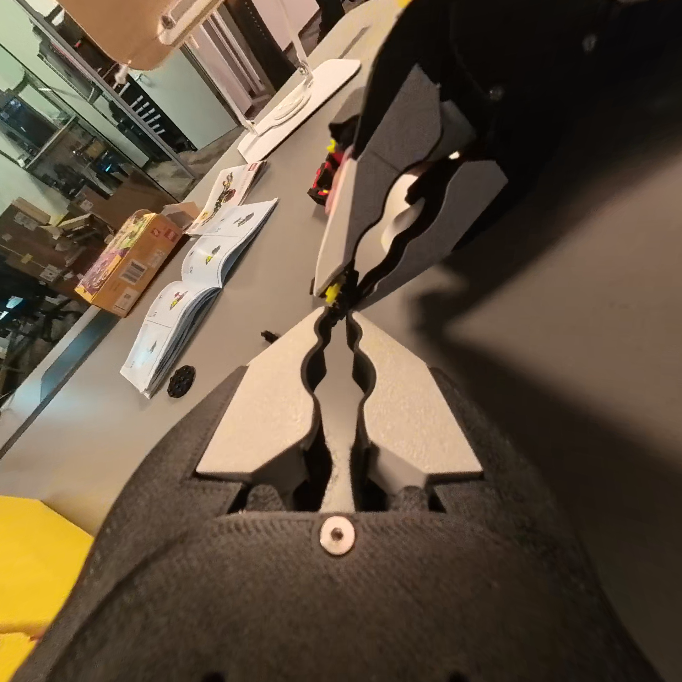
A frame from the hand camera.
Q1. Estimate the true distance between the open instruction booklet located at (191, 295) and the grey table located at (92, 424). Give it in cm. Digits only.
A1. 18.7

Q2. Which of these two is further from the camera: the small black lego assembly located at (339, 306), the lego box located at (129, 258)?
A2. lego box

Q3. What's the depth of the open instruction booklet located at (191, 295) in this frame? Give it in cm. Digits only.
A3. 31.0

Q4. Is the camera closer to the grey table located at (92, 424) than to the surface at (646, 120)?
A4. no

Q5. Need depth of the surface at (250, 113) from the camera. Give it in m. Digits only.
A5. 3.597

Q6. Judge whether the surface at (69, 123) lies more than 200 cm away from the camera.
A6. yes

